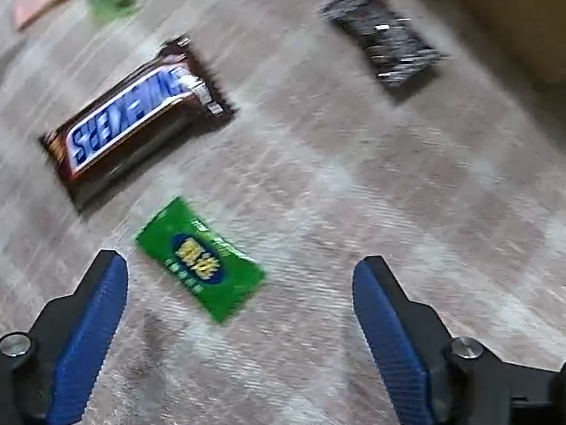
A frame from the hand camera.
### How far should the jaws open to grab the dark green packet at <207, 265>? Give it in cm. A rough figure will do. Number only.
2

### Distance of the dark green packet at <207, 265> from the lens? Give it in cm. A rough figure will do. Number only.
15

### How long is the dark green packet at <207, 265>? Give it in cm. A rough figure will do. Number only.
5

